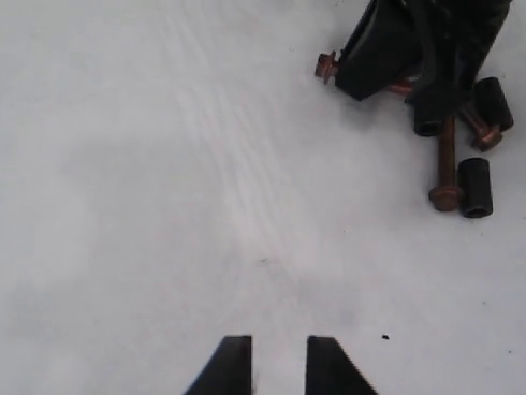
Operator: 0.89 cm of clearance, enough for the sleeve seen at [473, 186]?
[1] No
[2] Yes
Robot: [1] No
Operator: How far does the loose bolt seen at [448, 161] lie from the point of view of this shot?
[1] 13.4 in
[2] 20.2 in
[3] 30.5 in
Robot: [1] 13.4 in
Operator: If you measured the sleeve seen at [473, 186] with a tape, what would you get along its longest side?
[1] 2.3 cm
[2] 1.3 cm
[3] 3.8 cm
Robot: [3] 3.8 cm
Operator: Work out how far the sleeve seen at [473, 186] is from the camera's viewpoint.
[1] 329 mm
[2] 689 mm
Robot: [1] 329 mm
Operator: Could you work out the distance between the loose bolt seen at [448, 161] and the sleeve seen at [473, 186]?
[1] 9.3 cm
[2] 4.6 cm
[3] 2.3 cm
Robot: [3] 2.3 cm
